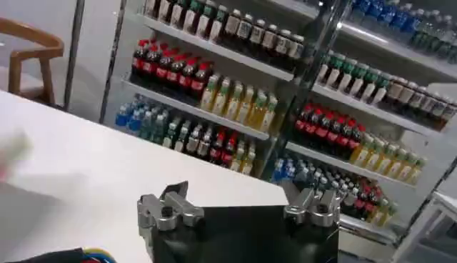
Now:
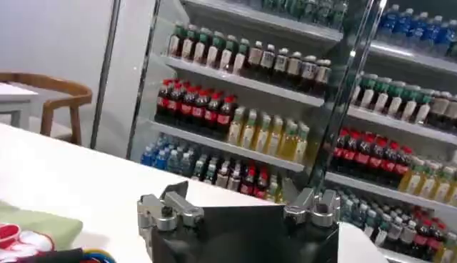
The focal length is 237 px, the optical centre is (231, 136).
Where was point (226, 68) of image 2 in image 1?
[203, 34]
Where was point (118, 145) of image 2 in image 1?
[92, 103]
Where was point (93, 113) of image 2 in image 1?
[66, 68]
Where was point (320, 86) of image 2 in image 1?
[291, 62]
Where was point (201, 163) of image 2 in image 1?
[174, 125]
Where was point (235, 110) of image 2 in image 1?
[209, 77]
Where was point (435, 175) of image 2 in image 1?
[380, 151]
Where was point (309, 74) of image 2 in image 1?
[282, 49]
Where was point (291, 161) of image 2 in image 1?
[258, 130]
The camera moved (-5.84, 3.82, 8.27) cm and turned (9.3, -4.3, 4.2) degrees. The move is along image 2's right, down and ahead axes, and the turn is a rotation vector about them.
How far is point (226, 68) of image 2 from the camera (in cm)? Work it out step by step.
Match in image 1: (203, 34)
Lens distortion: small
Without the rotation = (203, 34) rotated by (-9.3, 4.3, -4.2) degrees = (216, 79)
Disparity in y = 79 - 68 = 11 px
Pixels from centre = 79 - 136 = -57 px
Depth = (focal length * move down - pixels from centre * move ahead) / disparity = (237 * 3.82 - (-57) * 8.27) / 11 = (905.34 - (-471.39)) / 11 = 1376.73 / 11 = 125.2 cm
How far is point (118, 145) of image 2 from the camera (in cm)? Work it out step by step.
Match in image 1: (92, 103)
Lens distortion: small
Without the rotation = (92, 103) rotated by (-9.3, 4.3, -4.2) degrees = (115, 151)
Disparity in y = 151 - 145 = 6 px, too small to triangulate
Depth ≈ 197.9 cm
